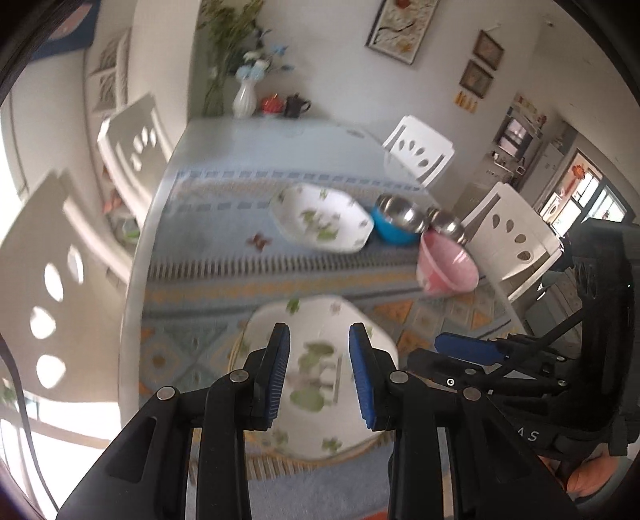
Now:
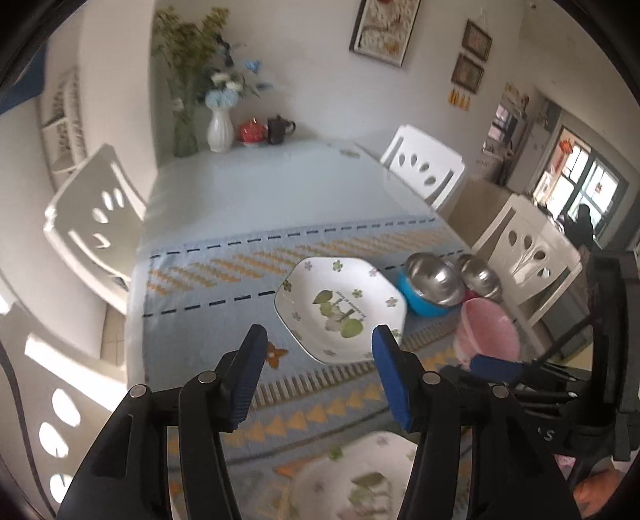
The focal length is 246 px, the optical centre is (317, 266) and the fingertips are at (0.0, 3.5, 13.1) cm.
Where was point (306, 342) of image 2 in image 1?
[287, 234]
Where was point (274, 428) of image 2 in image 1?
[247, 291]
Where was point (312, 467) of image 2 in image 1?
[269, 309]
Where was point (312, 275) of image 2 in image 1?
[302, 197]
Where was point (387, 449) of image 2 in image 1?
[339, 318]
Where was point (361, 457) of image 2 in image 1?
[315, 320]
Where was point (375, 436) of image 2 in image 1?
[330, 300]
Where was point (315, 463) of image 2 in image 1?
[272, 306]
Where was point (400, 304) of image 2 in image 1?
[369, 225]
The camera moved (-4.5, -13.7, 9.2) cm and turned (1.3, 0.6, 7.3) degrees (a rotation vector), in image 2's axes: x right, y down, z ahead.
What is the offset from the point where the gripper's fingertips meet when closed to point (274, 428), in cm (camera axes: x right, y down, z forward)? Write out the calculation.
Match in image 1: (247, 291)
Lens distortion: too large to triangulate
Depth by eye ≈ 24.2 cm
Right of the camera ≈ -5.1 cm
Down from the camera ≈ 19.1 cm
Offset = (right, down, depth) - fingertips = (-5.1, 19.1, 24.2) - (0.0, 3.5, 13.1) = (-5.1, 15.6, 11.1) cm
Would the fingertips close on that exact spot? no
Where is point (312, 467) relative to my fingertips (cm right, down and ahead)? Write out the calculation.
Match in image 1: (269, 309)
Lens distortion: too large to triangulate
Depth by eye ≈ 18.1 cm
Right of the camera ≈ -0.5 cm
Down from the camera ≈ 19.5 cm
Offset = (right, down, depth) - fingertips = (-0.5, 19.5, 18.1) - (0.0, 3.5, 13.1) = (-0.5, 16.0, 5.0) cm
Would the fingertips close on that exact spot? no
